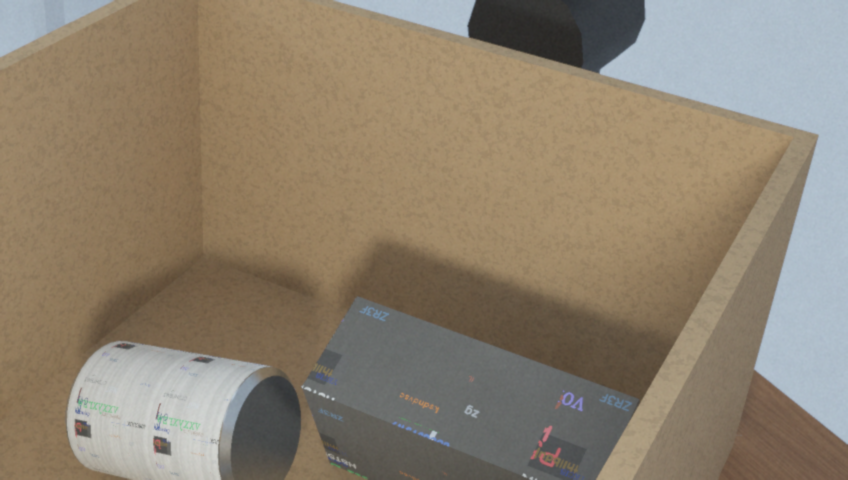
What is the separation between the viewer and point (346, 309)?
2.887ft

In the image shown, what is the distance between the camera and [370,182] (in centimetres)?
81.8

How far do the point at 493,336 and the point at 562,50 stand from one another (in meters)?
0.19

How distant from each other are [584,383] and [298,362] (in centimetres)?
23.3

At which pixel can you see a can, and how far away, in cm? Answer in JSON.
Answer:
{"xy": [181, 416], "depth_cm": 66.1}

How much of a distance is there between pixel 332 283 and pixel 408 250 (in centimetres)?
7.2

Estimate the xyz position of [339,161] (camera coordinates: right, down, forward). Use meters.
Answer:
(-0.054, -0.050, 0.822)

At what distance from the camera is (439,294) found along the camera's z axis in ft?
2.74

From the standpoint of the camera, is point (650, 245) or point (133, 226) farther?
point (133, 226)

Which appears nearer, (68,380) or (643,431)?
(643,431)

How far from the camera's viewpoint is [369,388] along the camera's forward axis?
0.68 meters

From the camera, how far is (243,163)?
86.0 centimetres

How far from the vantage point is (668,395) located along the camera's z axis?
0.49m

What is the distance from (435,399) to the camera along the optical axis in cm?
66.8

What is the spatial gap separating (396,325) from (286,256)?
0.670 ft

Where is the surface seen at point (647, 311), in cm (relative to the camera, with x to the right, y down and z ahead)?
(13.4, 4.3, 76.7)

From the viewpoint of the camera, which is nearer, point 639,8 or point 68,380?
point 68,380

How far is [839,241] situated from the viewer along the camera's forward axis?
2.76 metres
